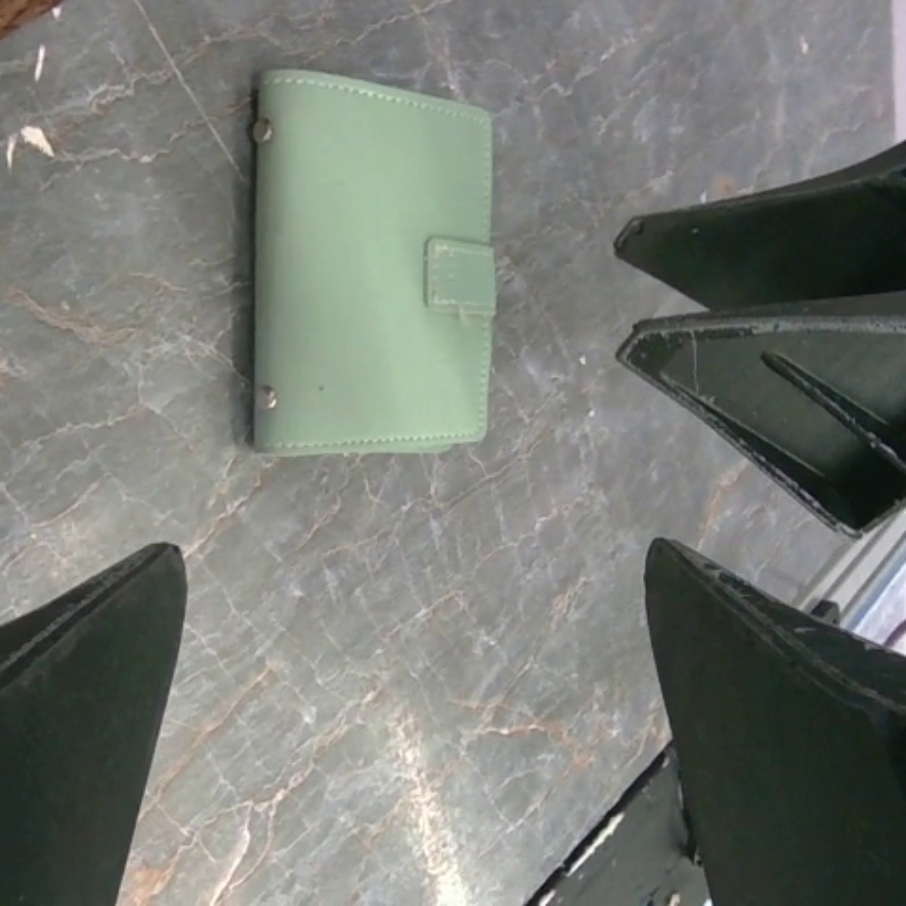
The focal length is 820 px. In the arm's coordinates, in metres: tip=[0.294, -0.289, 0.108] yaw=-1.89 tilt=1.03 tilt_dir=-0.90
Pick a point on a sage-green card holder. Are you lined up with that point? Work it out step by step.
Sage-green card holder: pixel (372, 159)
Where the gripper would land, going straight down: (171, 502)
Error right in the image ≈ 0.054 m
Error up in the image ≈ 0.096 m
Image right, in the arm's axes = (cos(yaw), sin(yaw)) = (cos(-1.89), sin(-1.89)) = (-0.314, -0.949)
Image up, in the arm's axes = (-sin(yaw), cos(yaw)) = (0.949, -0.314)
Move = error right × image right + error up × image up = 0.054 × (-0.314, -0.949) + 0.096 × (0.949, -0.314) = (0.074, -0.081) m
New position = tip + move = (0.294, -0.289) + (0.074, -0.081) = (0.368, -0.370) m
Length of the move = √(0.074² + (-0.081)²) = 0.110 m
Lined up (within 0.02 m)? 0.110 ≥ 0.02, so no
